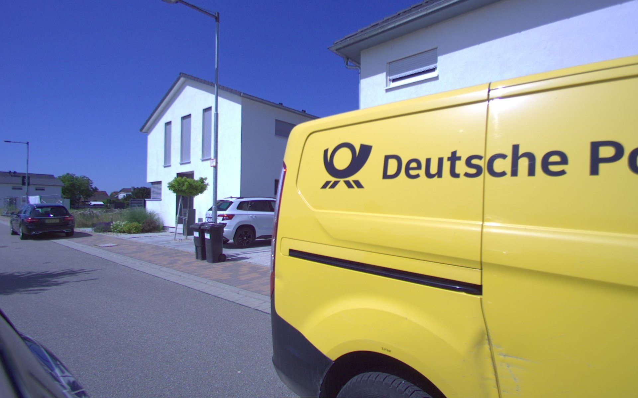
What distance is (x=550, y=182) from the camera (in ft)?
3.63

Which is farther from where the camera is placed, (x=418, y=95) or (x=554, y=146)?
(x=418, y=95)

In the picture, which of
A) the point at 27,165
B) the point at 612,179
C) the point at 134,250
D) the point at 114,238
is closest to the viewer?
the point at 612,179

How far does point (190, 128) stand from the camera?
15.8 m

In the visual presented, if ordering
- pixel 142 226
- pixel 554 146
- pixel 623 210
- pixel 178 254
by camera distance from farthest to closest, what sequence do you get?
pixel 142 226 → pixel 178 254 → pixel 554 146 → pixel 623 210

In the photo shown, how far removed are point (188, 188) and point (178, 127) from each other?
5808 mm

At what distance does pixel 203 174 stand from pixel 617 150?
15173 mm

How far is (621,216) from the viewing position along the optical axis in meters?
1.07

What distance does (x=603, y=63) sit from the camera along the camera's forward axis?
118 centimetres

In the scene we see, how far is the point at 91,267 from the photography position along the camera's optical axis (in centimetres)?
768

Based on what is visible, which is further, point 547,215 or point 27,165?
point 27,165

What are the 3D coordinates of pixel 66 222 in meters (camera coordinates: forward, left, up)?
(13.91, 10.38, -1.00)

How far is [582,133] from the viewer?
118 centimetres

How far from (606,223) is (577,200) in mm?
105

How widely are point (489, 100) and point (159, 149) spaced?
1924cm

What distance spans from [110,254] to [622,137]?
1108 cm

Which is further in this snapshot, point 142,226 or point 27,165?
point 27,165

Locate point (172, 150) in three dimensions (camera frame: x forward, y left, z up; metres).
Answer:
(17.04, 7.26, 2.36)

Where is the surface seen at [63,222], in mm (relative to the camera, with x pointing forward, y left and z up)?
(13859, 10466, -1005)

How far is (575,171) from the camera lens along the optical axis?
110 cm

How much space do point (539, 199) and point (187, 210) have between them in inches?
585

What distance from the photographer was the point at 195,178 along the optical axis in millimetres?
15457

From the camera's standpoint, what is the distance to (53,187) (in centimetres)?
7827
